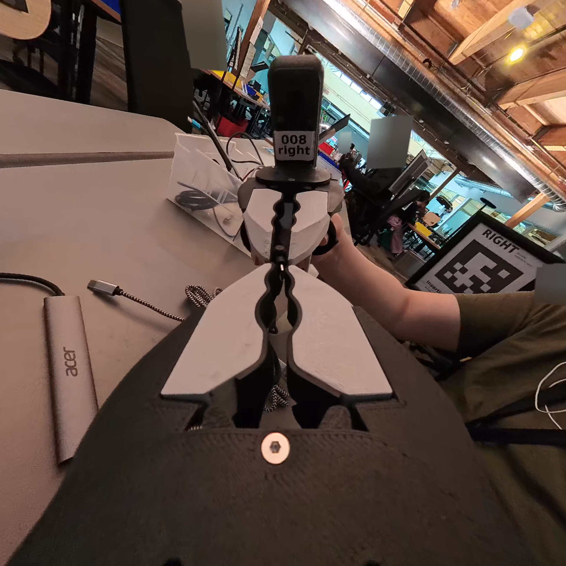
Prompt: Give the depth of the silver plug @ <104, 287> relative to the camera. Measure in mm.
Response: 217

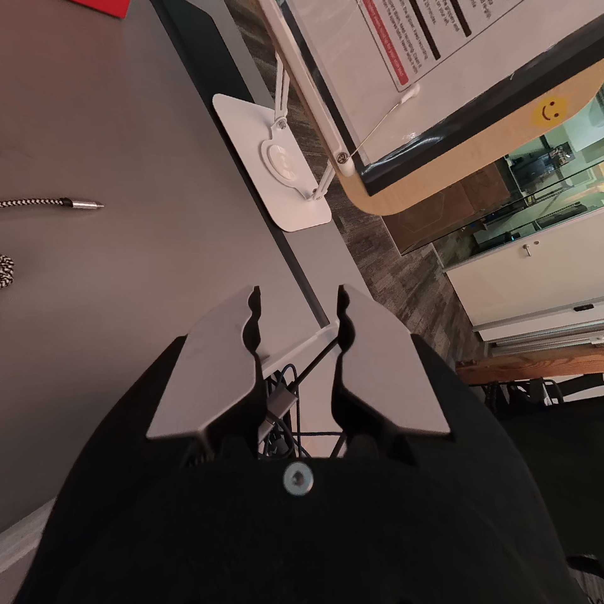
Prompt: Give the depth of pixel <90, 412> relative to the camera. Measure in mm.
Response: 181

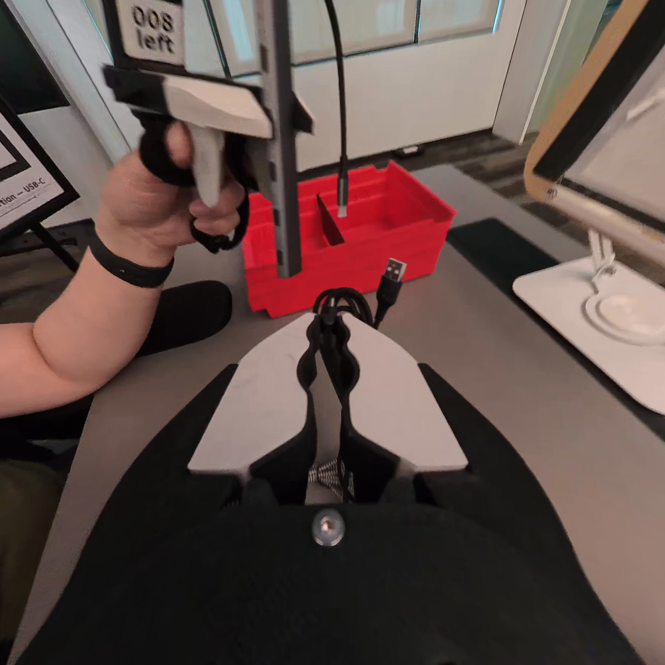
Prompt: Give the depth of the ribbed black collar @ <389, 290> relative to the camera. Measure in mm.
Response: 182

